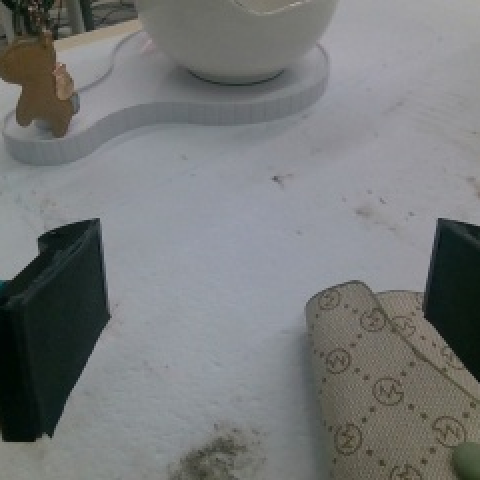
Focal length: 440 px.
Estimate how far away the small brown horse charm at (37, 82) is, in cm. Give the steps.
Physical size ≈ 5.6 cm
Edge pixels: (21, 38), (58, 137)
Apparent size = √((58 − 21)² + (137 − 38)²) = 106 px
Distance from the camera = focal length × physical size / apparent size = 440 × 5.6 / 106 = 23.2 cm
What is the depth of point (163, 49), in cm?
28.5
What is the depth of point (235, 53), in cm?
26.3
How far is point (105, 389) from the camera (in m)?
0.157
